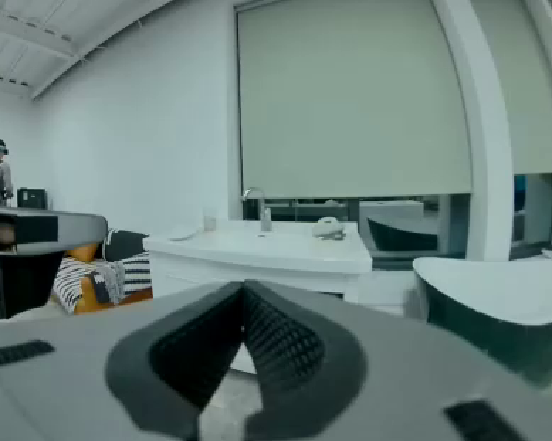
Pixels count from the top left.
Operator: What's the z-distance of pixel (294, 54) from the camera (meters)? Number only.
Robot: 1.23
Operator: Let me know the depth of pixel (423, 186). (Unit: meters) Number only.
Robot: 1.22
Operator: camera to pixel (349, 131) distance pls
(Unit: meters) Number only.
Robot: 1.26
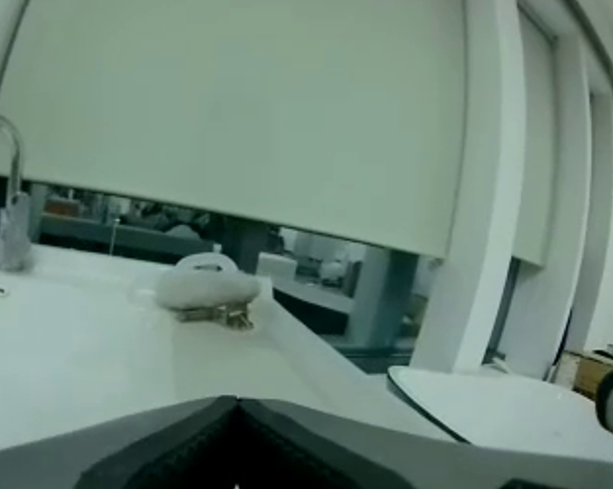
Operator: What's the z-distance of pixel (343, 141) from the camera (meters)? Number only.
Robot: 0.89
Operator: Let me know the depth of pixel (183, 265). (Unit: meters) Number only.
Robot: 0.46
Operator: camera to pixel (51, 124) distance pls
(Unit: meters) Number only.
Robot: 0.52
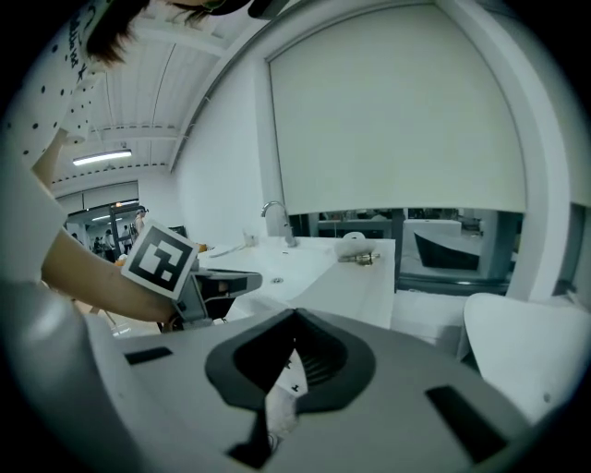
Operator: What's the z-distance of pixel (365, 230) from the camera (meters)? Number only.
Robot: 1.28
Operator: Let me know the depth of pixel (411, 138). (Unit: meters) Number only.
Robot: 0.48
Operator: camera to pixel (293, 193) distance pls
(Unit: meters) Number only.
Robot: 0.99
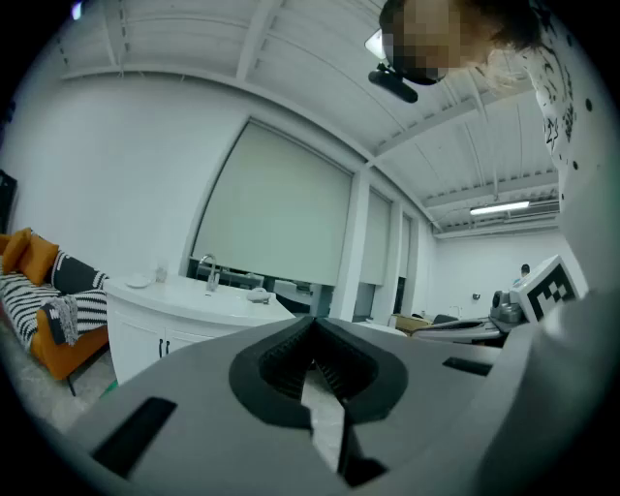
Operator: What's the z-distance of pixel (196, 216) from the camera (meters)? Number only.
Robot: 0.96
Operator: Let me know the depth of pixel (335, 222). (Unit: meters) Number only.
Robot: 1.80
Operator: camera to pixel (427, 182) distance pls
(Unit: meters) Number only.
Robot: 2.16
